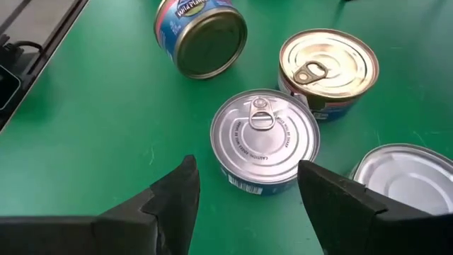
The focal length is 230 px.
Query: If you pan a magnifier upward starting at the photo's bottom edge, which of the upright silver can at (265,138) or the gold-lidded can at (329,67) does it pass over first?
Result: The upright silver can.
Query: Which is safer from a crop that removes the bottom part of the photo, the upright silver can at (265,138) or the gold-lidded can at (329,67)?
Result: The gold-lidded can.
